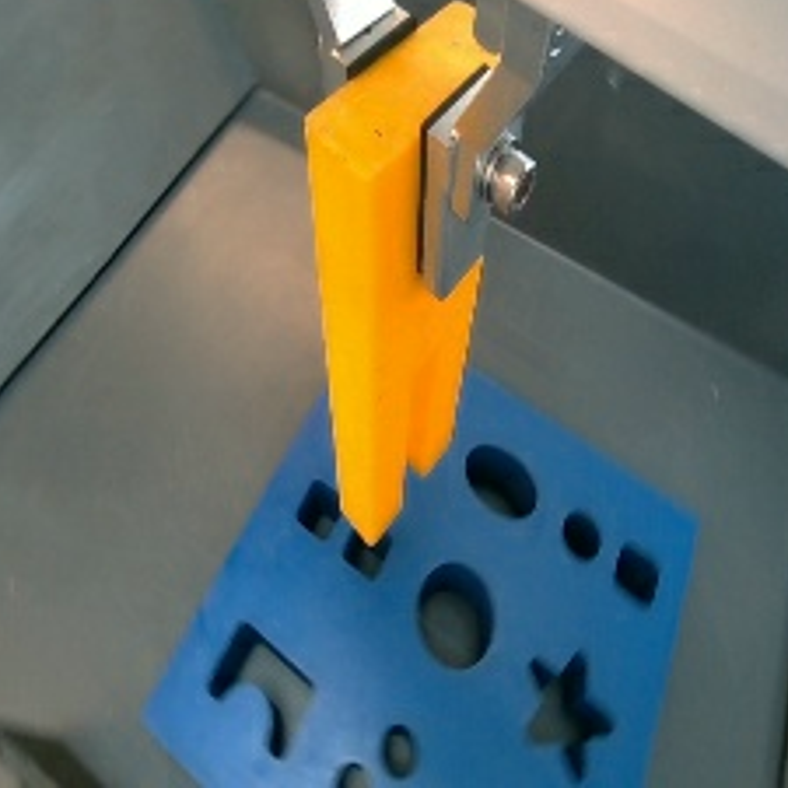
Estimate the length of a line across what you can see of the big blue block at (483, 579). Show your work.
True size ≈ 26.5 cm
Edge pixels: (218, 579), (688, 579)
Size in the image = 688 − 218 = 470 px
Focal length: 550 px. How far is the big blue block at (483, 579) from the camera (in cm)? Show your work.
Depth = focal length × true size / size in the image = 550 × 26.5 / 470 = 31.0 cm
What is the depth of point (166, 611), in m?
0.347
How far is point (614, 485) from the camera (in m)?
0.330
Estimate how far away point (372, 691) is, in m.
0.284
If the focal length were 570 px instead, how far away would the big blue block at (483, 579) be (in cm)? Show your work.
Depth = focal length × true size / size in the image = 570 × 26.5 / 470 = 32.1 cm
